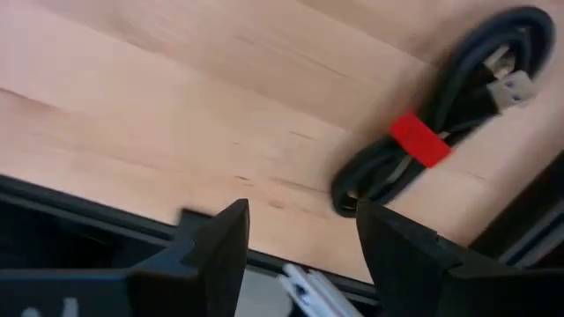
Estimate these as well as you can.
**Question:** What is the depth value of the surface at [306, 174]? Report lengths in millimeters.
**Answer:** 160

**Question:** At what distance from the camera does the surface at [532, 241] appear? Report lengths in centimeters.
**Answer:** 16.4

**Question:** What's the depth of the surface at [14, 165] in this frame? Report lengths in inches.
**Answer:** 6.3

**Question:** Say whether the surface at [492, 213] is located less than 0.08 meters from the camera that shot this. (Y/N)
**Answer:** N

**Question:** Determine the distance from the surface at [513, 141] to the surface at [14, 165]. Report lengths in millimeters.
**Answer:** 273

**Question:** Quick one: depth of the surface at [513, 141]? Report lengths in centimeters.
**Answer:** 14.9

